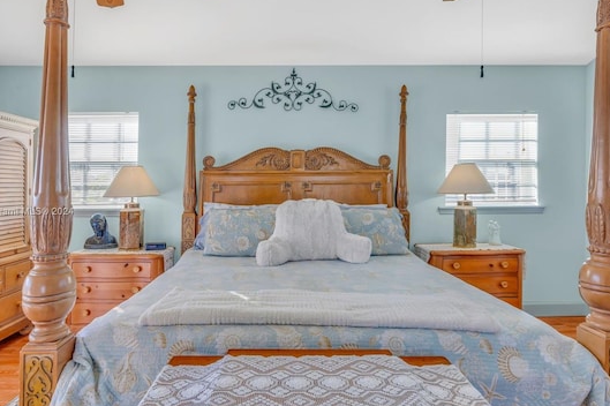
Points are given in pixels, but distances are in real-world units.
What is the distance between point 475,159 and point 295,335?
302 cm

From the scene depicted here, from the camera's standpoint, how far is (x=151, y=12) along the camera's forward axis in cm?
297

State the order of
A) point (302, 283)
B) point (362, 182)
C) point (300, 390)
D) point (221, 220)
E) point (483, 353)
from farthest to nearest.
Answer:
point (362, 182) > point (221, 220) > point (302, 283) > point (483, 353) > point (300, 390)

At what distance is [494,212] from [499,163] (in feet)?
1.56

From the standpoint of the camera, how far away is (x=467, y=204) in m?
3.37

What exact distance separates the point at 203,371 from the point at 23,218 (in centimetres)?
293

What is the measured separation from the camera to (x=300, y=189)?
11.2 feet

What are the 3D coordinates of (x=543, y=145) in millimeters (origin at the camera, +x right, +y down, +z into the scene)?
(2211, -527, 3722)

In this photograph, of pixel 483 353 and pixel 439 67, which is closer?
pixel 483 353

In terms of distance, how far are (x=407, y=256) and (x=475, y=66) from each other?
2028 mm

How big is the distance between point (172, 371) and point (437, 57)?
3382 mm

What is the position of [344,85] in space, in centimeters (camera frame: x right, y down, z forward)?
(36, -107, 363)

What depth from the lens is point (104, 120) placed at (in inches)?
142

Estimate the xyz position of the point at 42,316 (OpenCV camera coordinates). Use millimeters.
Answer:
(-860, 372, 1256)

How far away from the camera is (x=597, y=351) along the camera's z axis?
1.35m

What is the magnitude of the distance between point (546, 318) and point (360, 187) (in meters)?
2.12

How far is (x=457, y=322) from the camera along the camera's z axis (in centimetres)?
138

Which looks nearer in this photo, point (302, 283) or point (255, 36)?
point (302, 283)

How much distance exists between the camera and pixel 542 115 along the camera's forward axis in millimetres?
3722

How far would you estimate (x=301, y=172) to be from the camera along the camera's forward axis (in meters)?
3.43

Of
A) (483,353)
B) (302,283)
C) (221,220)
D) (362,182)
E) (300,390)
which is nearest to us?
(300,390)

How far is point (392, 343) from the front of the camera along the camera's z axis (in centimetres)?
136

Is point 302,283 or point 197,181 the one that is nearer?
point 302,283
